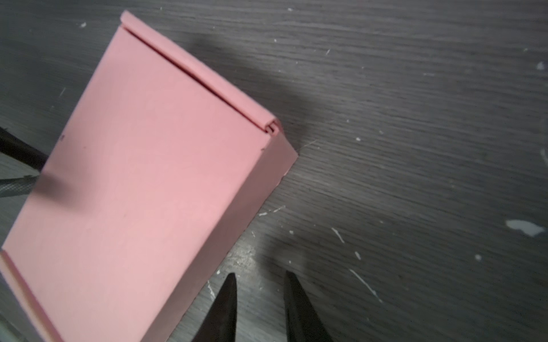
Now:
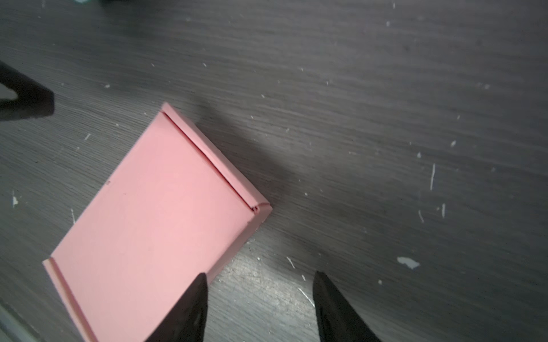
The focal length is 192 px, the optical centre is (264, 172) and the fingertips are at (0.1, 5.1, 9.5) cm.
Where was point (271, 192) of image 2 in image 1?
[305, 140]
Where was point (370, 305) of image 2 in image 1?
[463, 291]
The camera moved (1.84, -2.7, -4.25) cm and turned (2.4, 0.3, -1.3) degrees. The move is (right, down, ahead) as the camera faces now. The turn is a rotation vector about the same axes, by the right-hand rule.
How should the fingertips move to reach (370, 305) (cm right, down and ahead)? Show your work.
In image 1: (463, 291)
Lens distortion: small
Without the rotation = (463, 291) rotated by (-2.4, -0.3, 1.3) degrees = (464, 306)
Shift in x = 464 - 370 = 94 px
Pixels from centre = 464 - 264 = 200 px
Depth = (focal length · move right - pixels from centre · move ahead) / shift = (192 · 1.84 - 200 · (-4.25)) / 94 = (353.28 - (-850)) / 94 = 1203.28 / 94 = 12.8 cm
Right of the camera ≈ 7.2 cm
Down from the camera ≈ 8.3 cm
From the fingertips = (right, down, depth) - fingertips = (7.2, 8.3, 12.8) - (0.1, 5.1, 9.5) = (7.1, 3.2, 3.3) cm
If I closed now, would that point be between the fingertips? no
